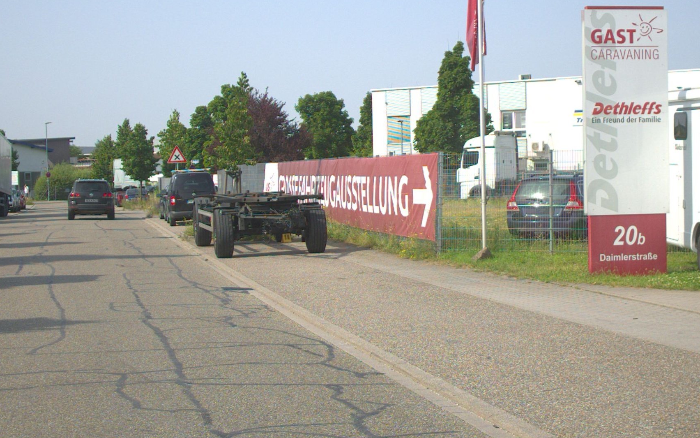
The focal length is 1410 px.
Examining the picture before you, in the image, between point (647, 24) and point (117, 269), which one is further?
point (117, 269)

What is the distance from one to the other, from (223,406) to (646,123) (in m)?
12.1

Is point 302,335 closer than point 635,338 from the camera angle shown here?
No

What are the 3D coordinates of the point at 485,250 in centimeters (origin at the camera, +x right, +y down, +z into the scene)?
(253, 59, 2631)

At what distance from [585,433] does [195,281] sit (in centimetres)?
1570

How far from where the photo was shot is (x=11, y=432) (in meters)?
9.18

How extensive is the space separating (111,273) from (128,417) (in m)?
16.4

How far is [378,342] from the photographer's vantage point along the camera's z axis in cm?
1445

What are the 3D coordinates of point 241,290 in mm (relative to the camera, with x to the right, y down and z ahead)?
(-1710, 1129, 22193)

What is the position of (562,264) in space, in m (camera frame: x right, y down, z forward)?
(3.49, 0.74, 23.10)

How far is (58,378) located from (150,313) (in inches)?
246

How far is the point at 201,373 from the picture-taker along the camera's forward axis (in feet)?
40.0

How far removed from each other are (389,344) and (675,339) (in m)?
2.83

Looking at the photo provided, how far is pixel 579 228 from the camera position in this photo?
1002 inches

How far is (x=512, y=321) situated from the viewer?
15.5 metres

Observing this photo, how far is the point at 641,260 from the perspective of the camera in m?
20.9

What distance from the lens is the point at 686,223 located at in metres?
22.2

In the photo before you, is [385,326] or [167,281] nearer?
[385,326]

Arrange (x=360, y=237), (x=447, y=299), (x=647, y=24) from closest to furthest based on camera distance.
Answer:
(x=447, y=299), (x=647, y=24), (x=360, y=237)

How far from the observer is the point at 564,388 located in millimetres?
10721

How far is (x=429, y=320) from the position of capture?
53.5 ft

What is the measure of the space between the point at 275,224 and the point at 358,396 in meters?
20.7

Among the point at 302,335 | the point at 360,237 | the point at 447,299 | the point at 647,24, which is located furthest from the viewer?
the point at 360,237
